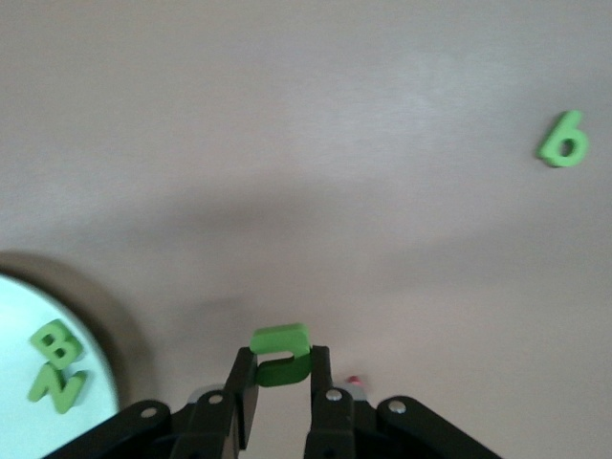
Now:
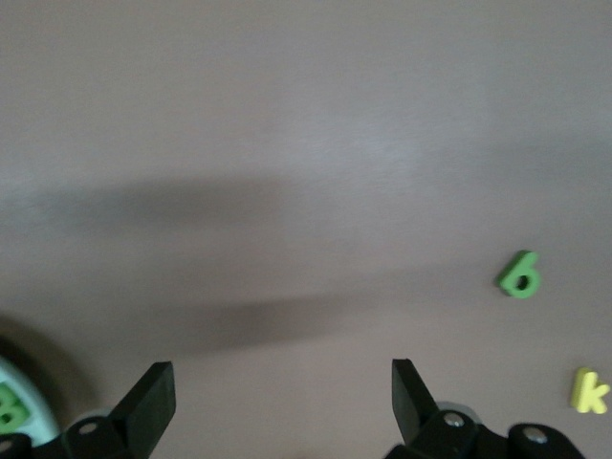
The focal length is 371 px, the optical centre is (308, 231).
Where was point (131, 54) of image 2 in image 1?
out of view
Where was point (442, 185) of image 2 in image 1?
[454, 53]
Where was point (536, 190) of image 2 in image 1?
[570, 36]
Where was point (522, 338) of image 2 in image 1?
[578, 215]
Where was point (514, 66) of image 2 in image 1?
out of view
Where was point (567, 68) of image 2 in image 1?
out of view
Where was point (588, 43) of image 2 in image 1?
out of view
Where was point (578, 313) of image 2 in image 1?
out of view
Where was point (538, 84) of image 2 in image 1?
out of view
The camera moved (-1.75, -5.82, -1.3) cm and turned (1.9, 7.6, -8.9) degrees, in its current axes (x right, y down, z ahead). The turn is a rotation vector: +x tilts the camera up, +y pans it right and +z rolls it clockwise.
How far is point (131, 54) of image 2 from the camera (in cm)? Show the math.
Match in image 1: out of view, so can't triangulate
Estimated depth ≈ 22.7 cm
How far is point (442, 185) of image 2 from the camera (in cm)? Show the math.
Match in image 1: (454, 53)
Lens distortion: small
Without the rotation = (454, 53) rotated by (-1.9, -7.6, 8.9) degrees = (421, 95)
Parallax in y = 95 - 185 = -90 px
Pixels from centre = 95 - 231 = -136 px
Depth = (focal length * move down - pixels from centre * move ahead) / parallax = (371 * (-5.82) - (-136) * (-1.3)) / (-90) = (-2159.22 - 176.8) / (-90) = -2336.02 / (-90) = 26.0 cm
